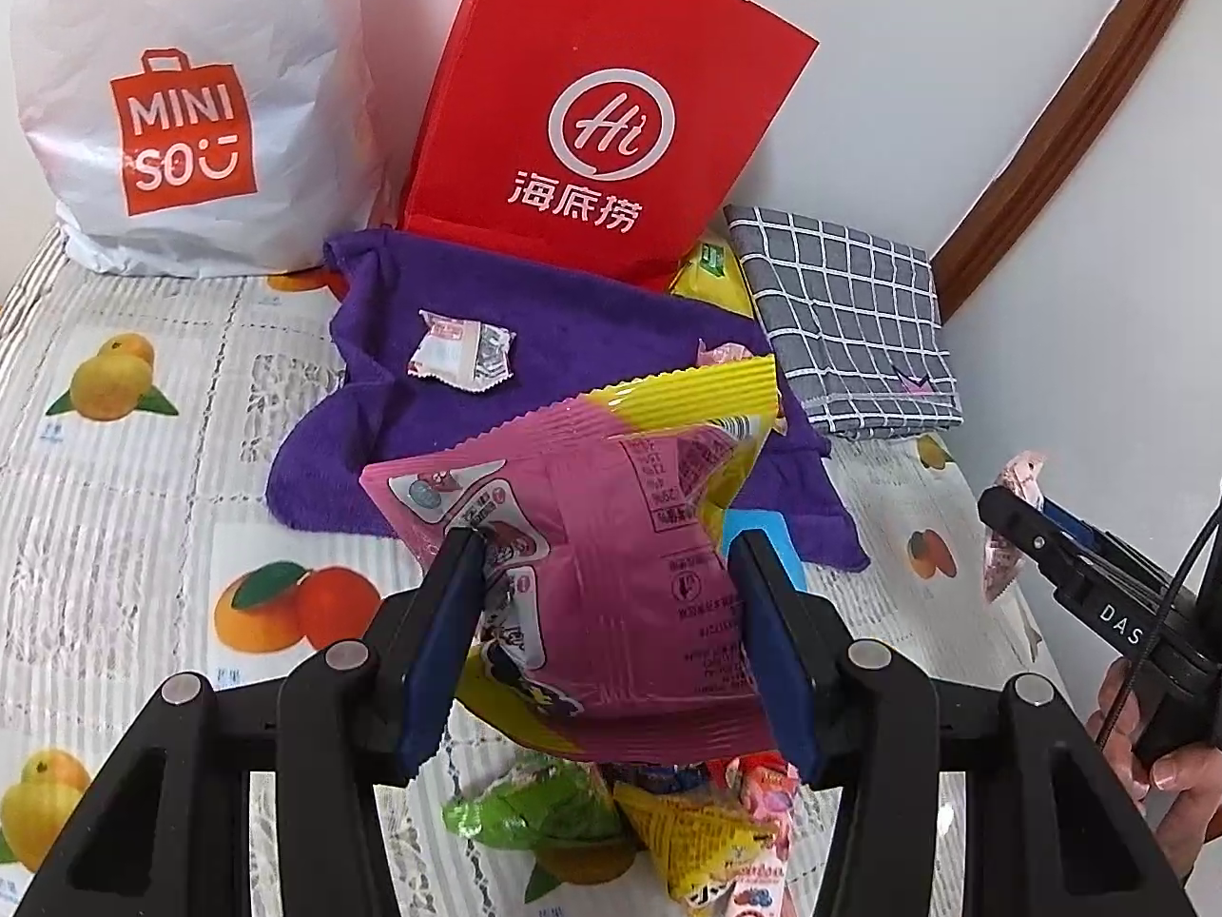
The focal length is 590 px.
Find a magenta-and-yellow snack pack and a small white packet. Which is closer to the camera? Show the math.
Magenta-and-yellow snack pack: pixel (603, 495), depth ≈ 10.4 cm
Small white packet: pixel (460, 353), depth ≈ 34.7 cm
Compare the depths: 10.4 < 34.7
Answer: magenta-and-yellow snack pack
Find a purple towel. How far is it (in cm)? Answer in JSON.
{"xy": [581, 331], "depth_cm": 44.1}
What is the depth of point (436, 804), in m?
0.196
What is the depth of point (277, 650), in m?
0.209
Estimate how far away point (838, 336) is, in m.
0.547
